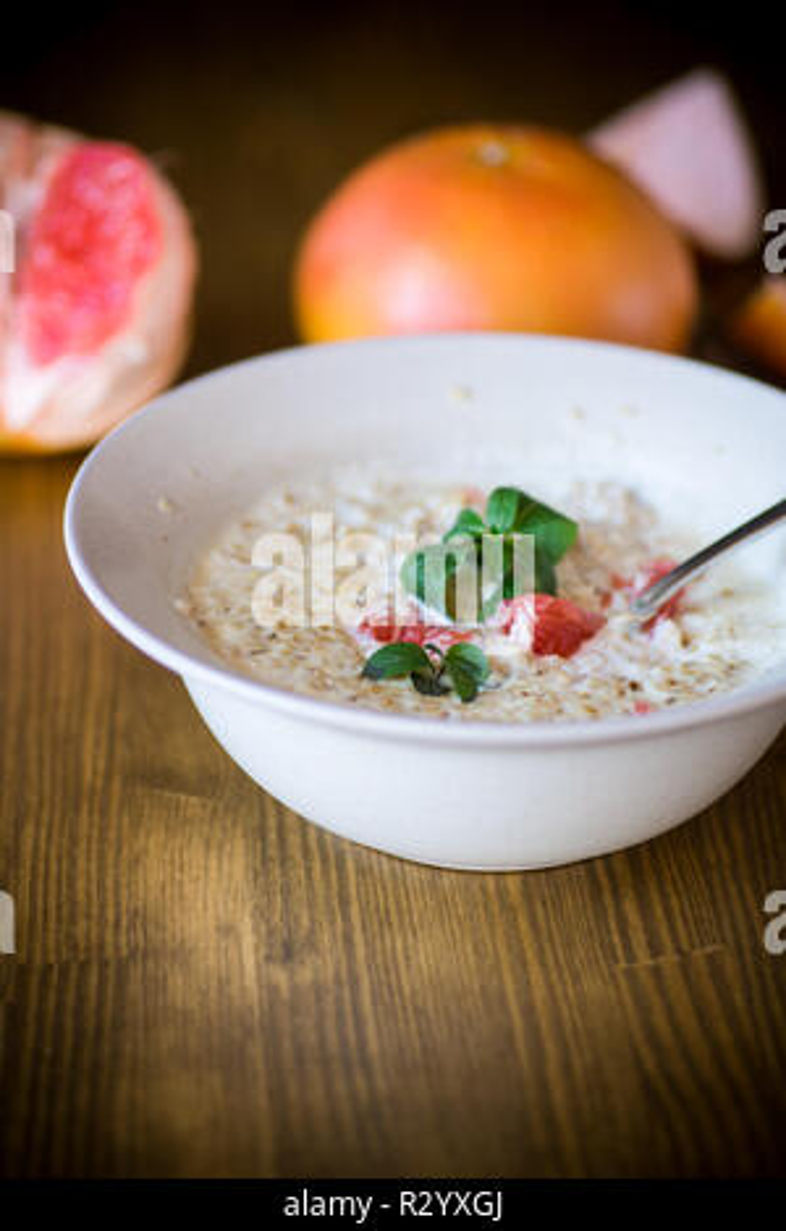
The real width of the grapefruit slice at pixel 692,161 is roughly 40 millimetres.
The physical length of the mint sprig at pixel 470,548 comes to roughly 40 millimetres.
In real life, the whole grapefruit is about 107 millimetres long.
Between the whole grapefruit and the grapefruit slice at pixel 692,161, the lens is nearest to the whole grapefruit.
